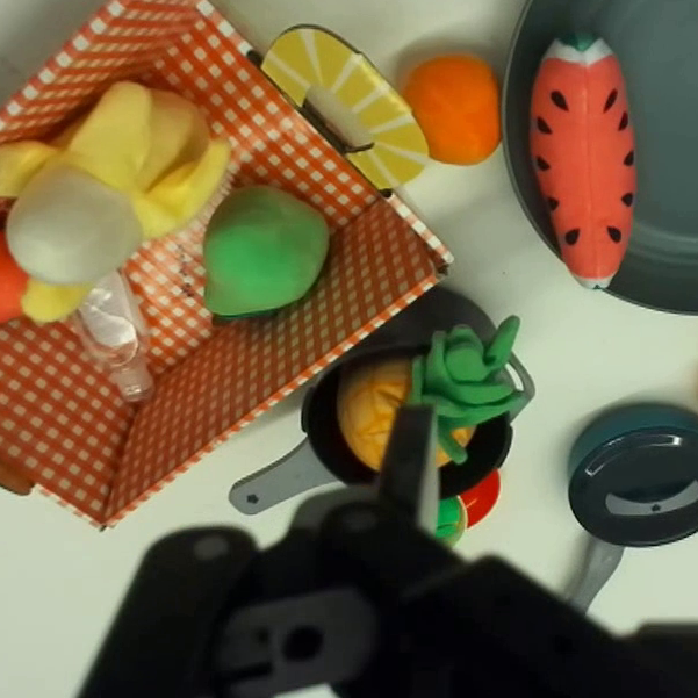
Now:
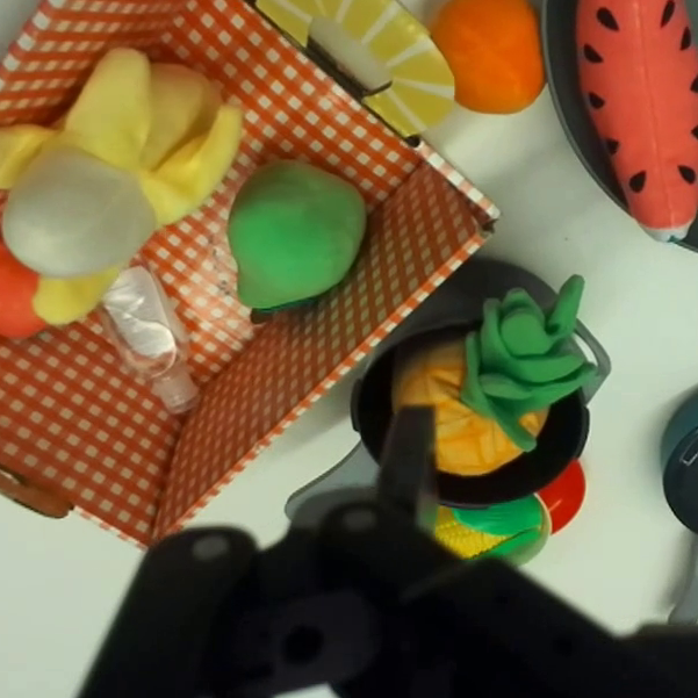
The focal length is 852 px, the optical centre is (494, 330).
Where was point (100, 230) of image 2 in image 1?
[96, 245]
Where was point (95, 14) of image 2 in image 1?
[109, 53]
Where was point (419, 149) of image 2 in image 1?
[390, 199]
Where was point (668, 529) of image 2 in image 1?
[568, 530]
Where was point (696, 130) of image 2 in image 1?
[625, 197]
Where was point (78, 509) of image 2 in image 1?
[39, 486]
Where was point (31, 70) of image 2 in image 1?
[46, 97]
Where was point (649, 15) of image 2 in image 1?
[595, 102]
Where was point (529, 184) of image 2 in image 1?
[474, 223]
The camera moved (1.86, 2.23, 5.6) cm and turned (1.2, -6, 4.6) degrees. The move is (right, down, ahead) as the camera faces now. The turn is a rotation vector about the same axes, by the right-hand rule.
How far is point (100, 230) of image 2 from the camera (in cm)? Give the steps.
In image 1: (96, 245)
Lens distortion: small
With the camera's turn undone = (96, 245) rotated by (-1.2, 6, -4.6) degrees = (196, 293)
Disparity in x = 196 - 100 = 96 px
Pixels from centre = 196 - 494 = -298 px
Depth = (focal length * move right - pixels from centre * move ahead) / disparity = (852 * 1.86 - (-298) * 5.6) / 96 = (1584.72 - (-1668.8)) / 96 = 3253.52 / 96 = 33.9 cm
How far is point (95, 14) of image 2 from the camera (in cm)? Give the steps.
In image 1: (109, 53)
Lens distortion: small
With the camera's turn undone = (109, 53) rotated by (-1.2, 6, -4.6) degrees = (195, 110)
Disparity in x = 195 - 95 = 100 px
Pixels from centre = 195 - 494 = -299 px
Depth = (focal length * move right - pixels from centre * move ahead) / disparity = (852 * 1.86 - (-299) * 5.6) / 100 = (1584.72 - (-1674.4)) / 100 = 3259.12 / 100 = 32.6 cm
